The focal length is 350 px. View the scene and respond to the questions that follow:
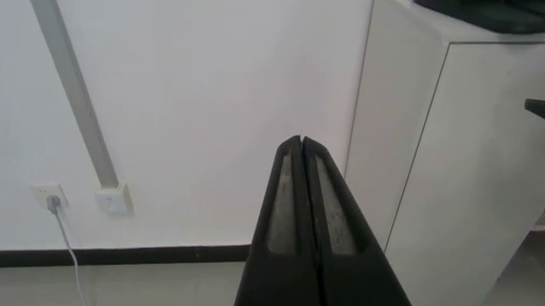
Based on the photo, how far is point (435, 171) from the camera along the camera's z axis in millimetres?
475

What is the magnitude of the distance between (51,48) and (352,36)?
0.533 metres

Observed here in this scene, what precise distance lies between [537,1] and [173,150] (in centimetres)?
65.3

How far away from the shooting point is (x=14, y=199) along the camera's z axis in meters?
0.790

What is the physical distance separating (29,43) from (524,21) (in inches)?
28.95

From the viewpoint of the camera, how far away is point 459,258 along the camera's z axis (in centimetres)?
61.7

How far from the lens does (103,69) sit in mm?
637

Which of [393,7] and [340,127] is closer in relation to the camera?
[393,7]

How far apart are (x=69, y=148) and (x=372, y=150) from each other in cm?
61.7

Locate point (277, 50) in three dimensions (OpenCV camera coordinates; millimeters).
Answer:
(8, -190, 640)

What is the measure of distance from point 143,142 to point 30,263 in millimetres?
520

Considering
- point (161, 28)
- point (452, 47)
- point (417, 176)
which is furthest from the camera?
point (161, 28)

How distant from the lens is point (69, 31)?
1.972 ft

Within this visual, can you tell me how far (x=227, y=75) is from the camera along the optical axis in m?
0.659

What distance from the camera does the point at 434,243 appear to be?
580 mm

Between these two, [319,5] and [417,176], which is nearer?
[417,176]

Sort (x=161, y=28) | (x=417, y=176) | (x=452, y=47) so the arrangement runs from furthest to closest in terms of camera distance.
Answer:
(x=161, y=28), (x=417, y=176), (x=452, y=47)

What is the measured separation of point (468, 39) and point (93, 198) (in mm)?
798

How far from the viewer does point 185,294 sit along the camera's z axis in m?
0.878

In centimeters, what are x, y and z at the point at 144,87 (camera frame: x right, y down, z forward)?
(-24.5, -12.6, 66.1)

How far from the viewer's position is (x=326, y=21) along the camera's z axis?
2.036 ft

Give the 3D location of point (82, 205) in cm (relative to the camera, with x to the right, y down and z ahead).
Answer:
(-45.4, 12.7, 81.2)

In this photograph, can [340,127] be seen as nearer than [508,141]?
No
